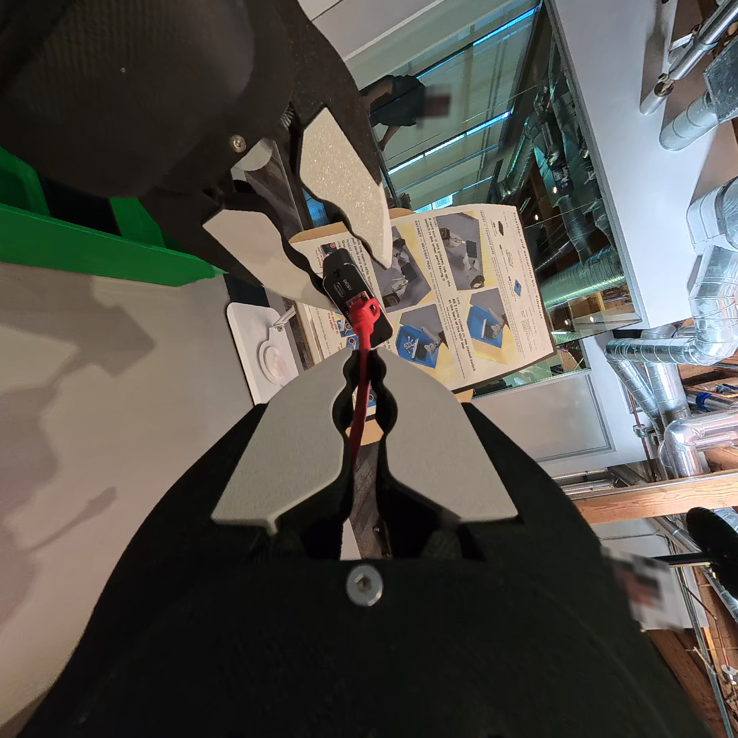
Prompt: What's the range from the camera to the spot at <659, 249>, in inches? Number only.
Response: 89

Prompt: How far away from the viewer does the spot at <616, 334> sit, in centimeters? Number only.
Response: 328

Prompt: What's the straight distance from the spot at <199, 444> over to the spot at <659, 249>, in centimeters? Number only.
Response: 313

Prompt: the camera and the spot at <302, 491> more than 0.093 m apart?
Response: no

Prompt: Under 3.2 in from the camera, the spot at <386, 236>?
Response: no

